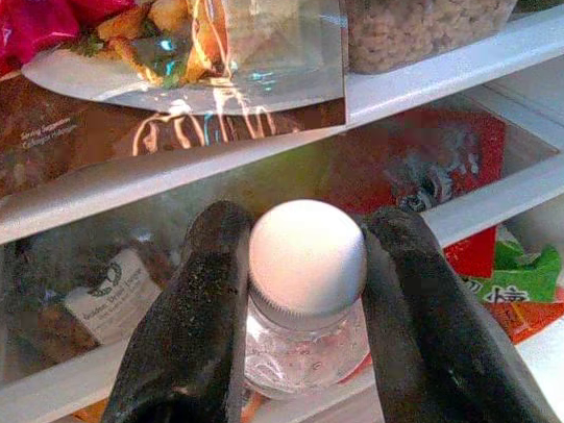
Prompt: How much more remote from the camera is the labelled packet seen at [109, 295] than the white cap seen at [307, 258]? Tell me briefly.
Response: Just about 140 mm.

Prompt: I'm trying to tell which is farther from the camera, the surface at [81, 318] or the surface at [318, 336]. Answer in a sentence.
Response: The surface at [81, 318] is the more distant one.

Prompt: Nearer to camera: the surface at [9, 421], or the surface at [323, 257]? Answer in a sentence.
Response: The surface at [323, 257] is nearer the lens.

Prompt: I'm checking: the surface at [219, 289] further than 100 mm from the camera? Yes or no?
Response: No

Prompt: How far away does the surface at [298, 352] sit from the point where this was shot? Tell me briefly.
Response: Looks like 102 mm.

